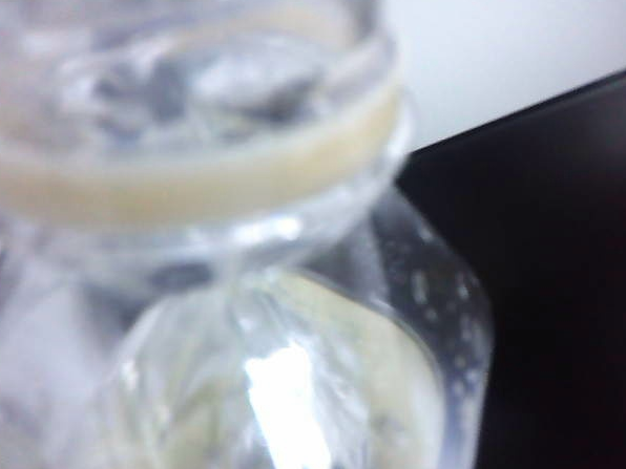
Depth to the surface at (570, 303), please.
Answer:
19.0 centimeters.
how far away is the surface at (570, 303) from the surface at (580, 269)
Answer:
1.4 centimeters.
what is distance of the surface at (580, 269) to the camera
Answer:
18.9 centimeters.
What is the Euclidean distance between the surface at (510, 406) and the surface at (622, 142)?
Answer:
11.6 centimeters.
Measure the surface at (611, 403) to the surface at (583, 221), straight line.
Answer:
7.2 centimeters.
Tell me the distance from the viewpoint to the surface at (530, 464).
Answer:
19.6 centimeters.
Along the viewing direction, how far away is the surface at (583, 221)?
Answer:
18.8 centimeters.
what is distance of the surface at (510, 406) to the camera
Answer:
20.0 centimeters.
